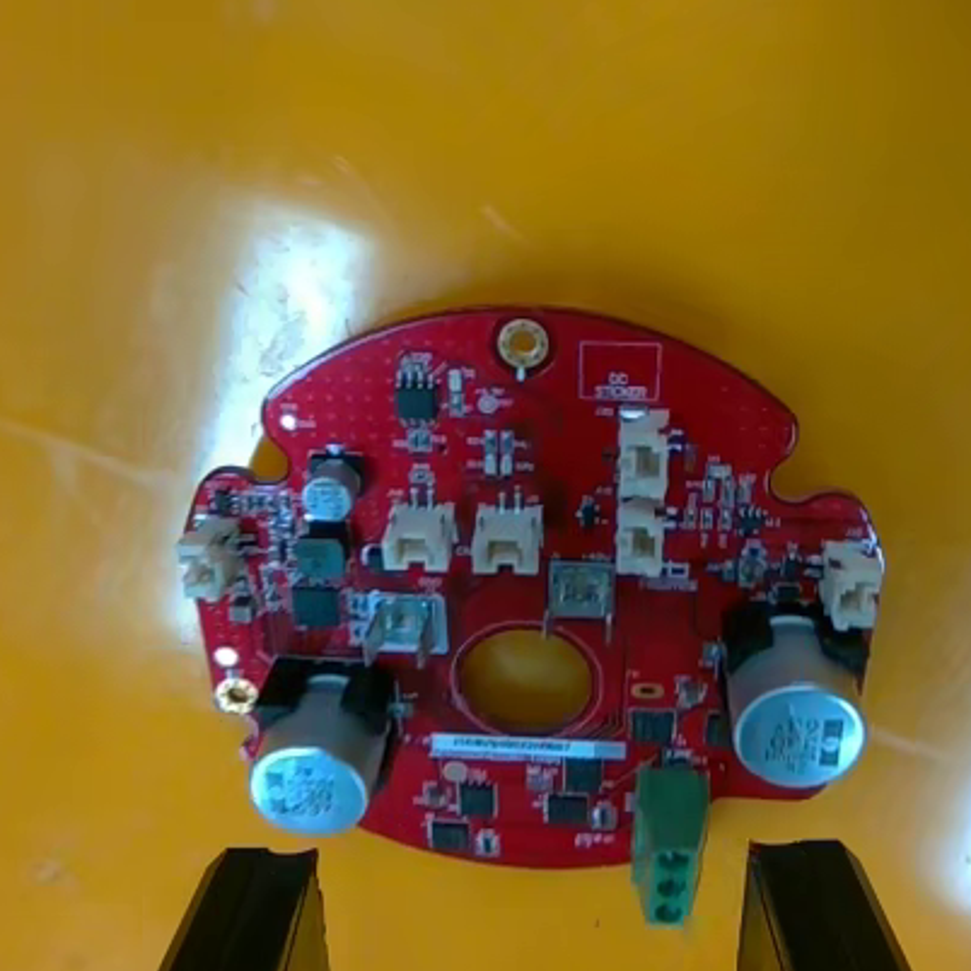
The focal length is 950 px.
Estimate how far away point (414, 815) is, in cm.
14.6
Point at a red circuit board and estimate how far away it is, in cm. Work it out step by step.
Position in the image: (658, 670)
Endpoints: (197, 499), (718, 636)
Size in pixels = √((718 - 197)² + (636 - 499)²) = 539 px
Physical size ≈ 7.2 cm
Depth = focal length · physical size / size in pixels = 950 · 7.2 / 539 = 12.7 cm
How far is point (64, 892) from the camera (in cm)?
16.1
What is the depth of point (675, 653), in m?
0.130
